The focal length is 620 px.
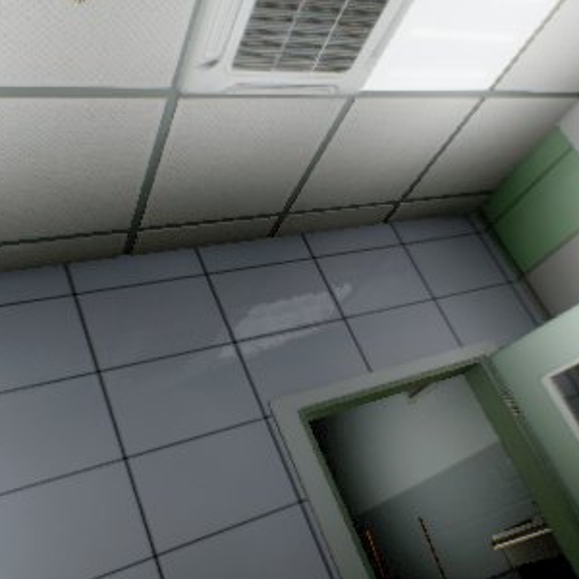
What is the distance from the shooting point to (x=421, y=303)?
174 inches

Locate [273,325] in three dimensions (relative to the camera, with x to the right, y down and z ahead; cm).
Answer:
(-11, 23, 382)

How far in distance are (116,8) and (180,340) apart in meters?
1.82

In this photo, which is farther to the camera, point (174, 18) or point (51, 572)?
point (51, 572)

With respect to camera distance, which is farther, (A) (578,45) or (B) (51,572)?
(A) (578,45)

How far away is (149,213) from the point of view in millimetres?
3406

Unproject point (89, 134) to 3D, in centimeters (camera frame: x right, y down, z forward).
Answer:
(-89, -69, 273)

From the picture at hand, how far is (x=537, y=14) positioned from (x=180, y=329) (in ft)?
8.39

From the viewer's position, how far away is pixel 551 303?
4.76 m

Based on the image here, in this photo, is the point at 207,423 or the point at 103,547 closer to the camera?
the point at 103,547

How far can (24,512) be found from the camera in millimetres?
2725

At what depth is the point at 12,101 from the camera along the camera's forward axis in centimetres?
241

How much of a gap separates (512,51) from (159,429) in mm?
2821

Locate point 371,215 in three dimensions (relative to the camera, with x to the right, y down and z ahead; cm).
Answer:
(59, -53, 453)

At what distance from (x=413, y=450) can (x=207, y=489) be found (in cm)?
362

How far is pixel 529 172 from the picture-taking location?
4.76 m

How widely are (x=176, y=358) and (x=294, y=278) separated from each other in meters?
1.03

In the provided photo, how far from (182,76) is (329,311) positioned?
1899mm

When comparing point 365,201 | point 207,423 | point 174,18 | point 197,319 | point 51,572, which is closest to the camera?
point 174,18

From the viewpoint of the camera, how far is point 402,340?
4.16m

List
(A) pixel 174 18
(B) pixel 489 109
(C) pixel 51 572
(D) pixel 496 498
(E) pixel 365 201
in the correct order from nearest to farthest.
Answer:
1. (A) pixel 174 18
2. (C) pixel 51 572
3. (B) pixel 489 109
4. (E) pixel 365 201
5. (D) pixel 496 498

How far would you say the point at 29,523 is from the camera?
2710 mm

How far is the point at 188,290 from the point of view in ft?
12.2
